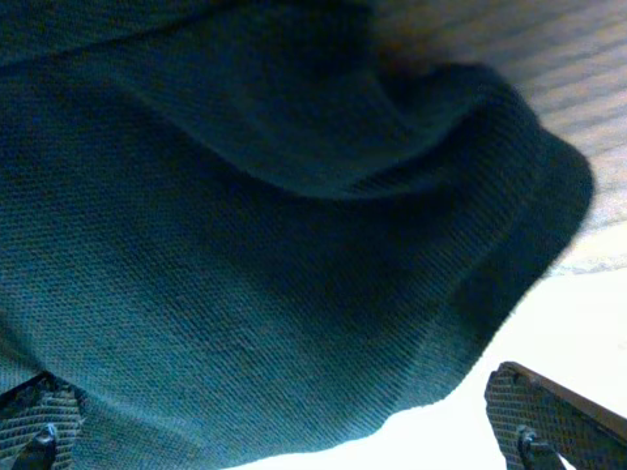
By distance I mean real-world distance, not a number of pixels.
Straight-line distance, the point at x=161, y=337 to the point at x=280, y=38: 0.06 m.
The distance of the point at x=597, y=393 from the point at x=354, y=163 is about 0.11 m.
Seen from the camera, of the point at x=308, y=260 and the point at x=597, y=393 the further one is the point at x=597, y=393.
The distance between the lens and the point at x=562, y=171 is 0.08 m.
